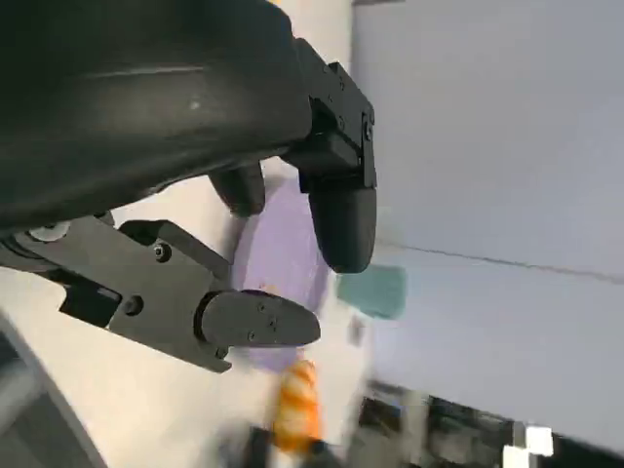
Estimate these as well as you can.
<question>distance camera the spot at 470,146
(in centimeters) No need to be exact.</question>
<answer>About 56 centimeters.</answer>
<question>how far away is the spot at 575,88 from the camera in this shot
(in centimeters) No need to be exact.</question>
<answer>About 47 centimeters.</answer>
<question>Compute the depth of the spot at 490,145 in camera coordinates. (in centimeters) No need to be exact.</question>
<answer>About 55 centimeters.</answer>
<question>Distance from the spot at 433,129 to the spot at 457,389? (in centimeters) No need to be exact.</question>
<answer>About 52 centimeters.</answer>
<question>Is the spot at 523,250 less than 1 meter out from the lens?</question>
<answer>Yes.</answer>
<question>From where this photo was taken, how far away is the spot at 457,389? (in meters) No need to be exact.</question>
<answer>About 0.77 meters.</answer>
